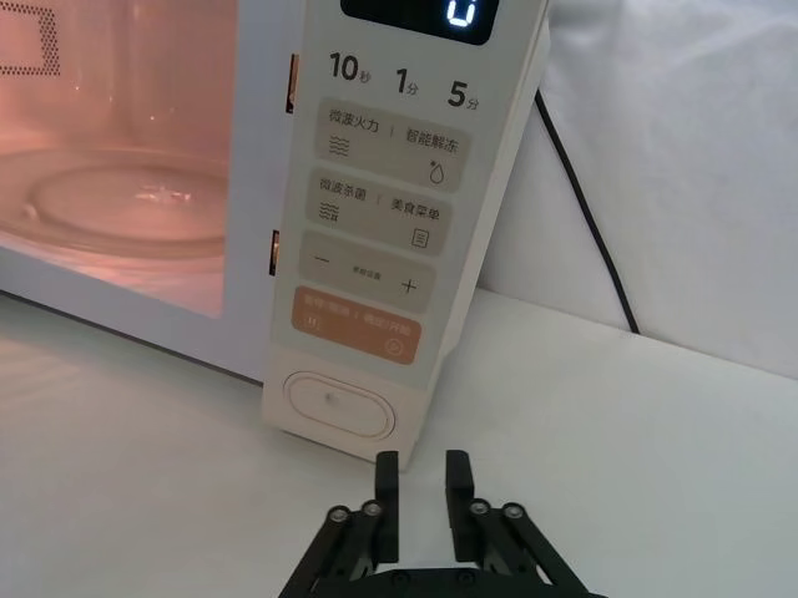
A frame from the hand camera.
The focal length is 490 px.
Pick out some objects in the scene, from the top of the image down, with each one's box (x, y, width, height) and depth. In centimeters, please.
white microwave oven: [0, 0, 303, 380]; 54.1 cm
black power cord: [535, 91, 106, 244]; 45.1 cm
glass turntable plate: [0, 150, 228, 109]; 38.4 cm

